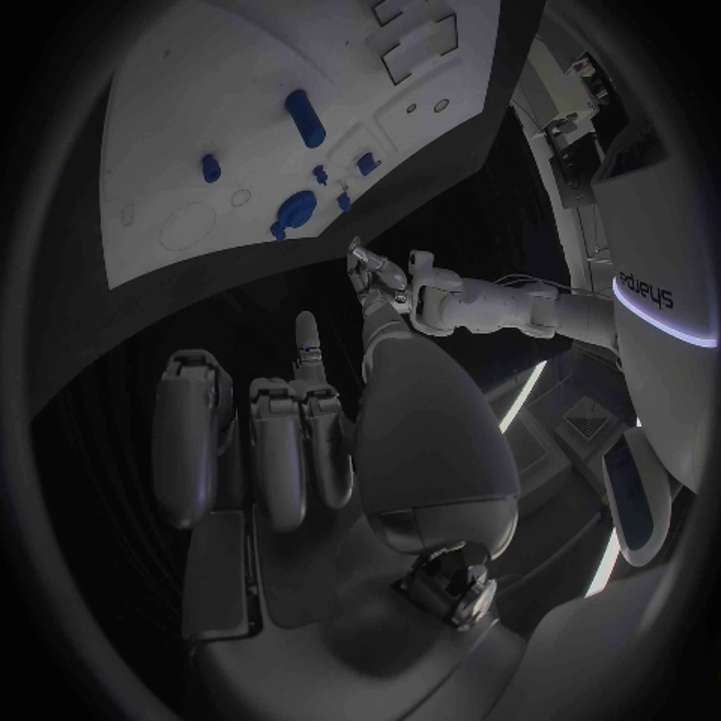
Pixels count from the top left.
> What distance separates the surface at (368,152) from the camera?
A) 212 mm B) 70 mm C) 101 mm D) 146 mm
A
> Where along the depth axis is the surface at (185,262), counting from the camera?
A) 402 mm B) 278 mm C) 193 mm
C
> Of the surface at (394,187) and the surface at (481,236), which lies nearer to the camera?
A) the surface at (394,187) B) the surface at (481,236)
A
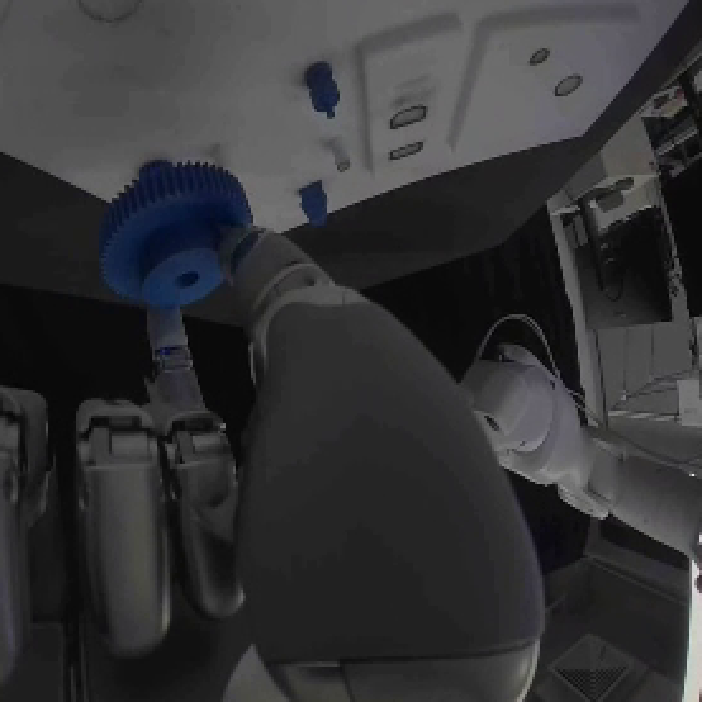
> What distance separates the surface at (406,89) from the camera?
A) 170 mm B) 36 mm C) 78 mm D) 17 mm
A
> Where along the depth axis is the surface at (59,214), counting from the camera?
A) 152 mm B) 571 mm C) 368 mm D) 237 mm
A
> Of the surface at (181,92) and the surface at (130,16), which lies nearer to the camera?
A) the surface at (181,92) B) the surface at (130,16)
B
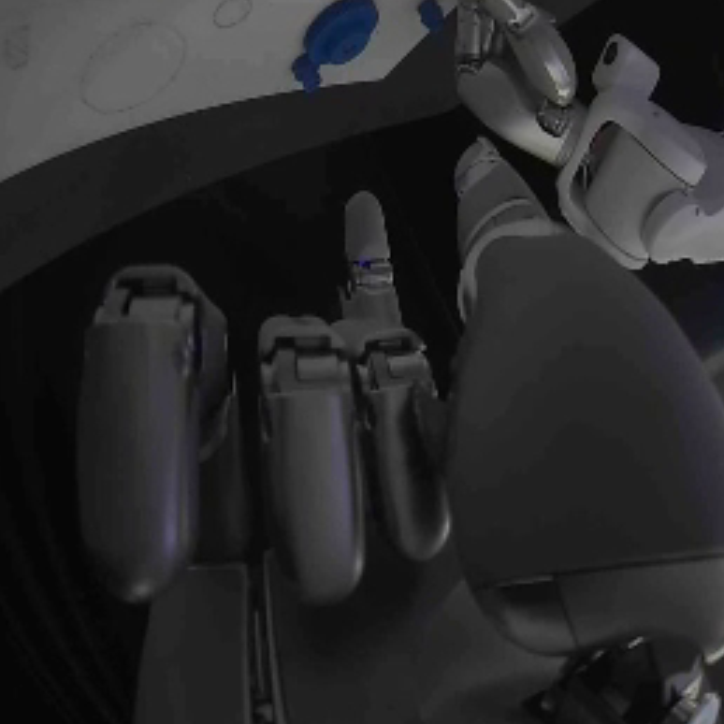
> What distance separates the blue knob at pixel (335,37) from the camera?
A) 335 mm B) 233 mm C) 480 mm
B
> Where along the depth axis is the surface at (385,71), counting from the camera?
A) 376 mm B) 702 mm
A
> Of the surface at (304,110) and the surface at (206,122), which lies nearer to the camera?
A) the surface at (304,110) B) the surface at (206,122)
B
